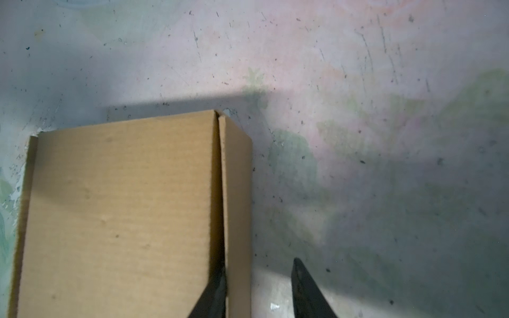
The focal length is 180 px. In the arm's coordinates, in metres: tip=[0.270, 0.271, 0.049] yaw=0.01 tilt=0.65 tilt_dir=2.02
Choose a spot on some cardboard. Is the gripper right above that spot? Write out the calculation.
Cardboard: at (140, 195)
Going straight down, the gripper lands at: (272, 247)
Gap right in the picture ≈ -0.060 m
Gap up in the picture ≈ 0.036 m
Picture right, in the arm's axes = (cos(yaw), sin(yaw)) = (cos(0.01), sin(0.01)) = (1.000, 0.010)
Picture up, in the arm's axes = (-sin(yaw), cos(yaw)) = (-0.010, 1.000)
Move = gap right · picture right + gap up · picture up = -0.060 · (1.000, 0.010) + 0.036 · (-0.010, 1.000) = (-0.060, 0.035) m
Goal = tip + move = (0.270, 0.271) + (-0.060, 0.035) = (0.210, 0.306) m
Distance to move = √((-0.060)² + 0.035²) = 0.069 m
Lined up (within 0.02 m)? 0.069 ≥ 0.02, so no
